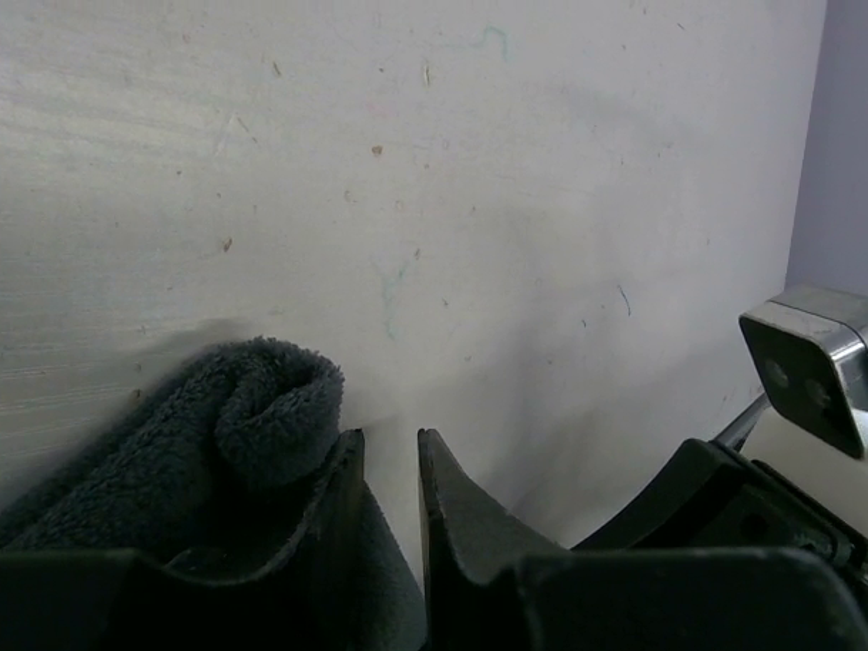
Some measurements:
**Which direction and how far sideways to align the fingertips with the dark towel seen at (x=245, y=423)? No need to be exact.**
left by 3 centimetres

